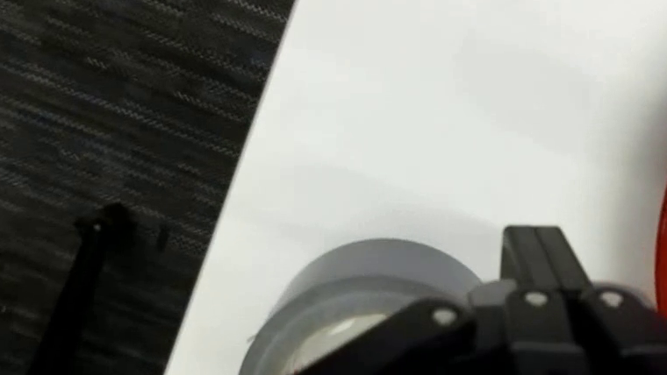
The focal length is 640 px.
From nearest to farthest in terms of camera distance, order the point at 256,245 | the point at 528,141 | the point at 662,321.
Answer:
1. the point at 662,321
2. the point at 528,141
3. the point at 256,245

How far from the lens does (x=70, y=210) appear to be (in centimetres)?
111.4

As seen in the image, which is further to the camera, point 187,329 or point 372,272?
point 187,329

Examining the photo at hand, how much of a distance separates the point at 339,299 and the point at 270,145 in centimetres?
7.6

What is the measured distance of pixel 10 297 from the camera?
1.16 metres

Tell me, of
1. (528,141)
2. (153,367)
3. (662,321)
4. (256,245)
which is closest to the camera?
(662,321)

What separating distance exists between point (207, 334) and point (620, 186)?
0.602ft

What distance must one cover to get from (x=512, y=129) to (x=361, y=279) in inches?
3.43

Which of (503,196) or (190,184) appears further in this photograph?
(190,184)

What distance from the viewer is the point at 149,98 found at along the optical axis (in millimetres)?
1061

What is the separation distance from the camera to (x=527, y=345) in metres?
0.10

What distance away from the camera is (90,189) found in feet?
3.61

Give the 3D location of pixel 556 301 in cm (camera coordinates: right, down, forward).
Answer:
(4.4, 2.2, 12.1)

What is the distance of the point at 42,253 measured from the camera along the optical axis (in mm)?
1134

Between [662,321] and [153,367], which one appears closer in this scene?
[662,321]

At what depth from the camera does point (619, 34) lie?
237 mm

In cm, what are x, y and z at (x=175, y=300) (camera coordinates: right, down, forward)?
(-25.8, 18.9, 111.2)

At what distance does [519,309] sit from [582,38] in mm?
157

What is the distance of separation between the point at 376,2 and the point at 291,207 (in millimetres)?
89

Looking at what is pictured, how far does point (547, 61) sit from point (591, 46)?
1.8cm

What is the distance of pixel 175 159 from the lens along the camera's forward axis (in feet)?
3.51

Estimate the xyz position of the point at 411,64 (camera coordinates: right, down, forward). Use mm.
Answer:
(31, -48, 251)

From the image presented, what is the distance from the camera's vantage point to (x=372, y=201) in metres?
0.26
